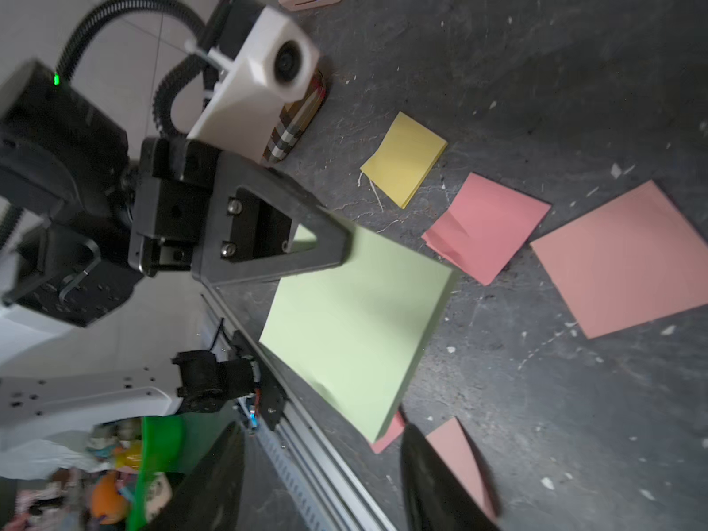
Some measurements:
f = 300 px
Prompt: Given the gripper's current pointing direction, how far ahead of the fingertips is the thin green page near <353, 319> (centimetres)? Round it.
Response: 5 cm or so.

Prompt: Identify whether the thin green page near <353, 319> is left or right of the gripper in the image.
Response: The answer is right.

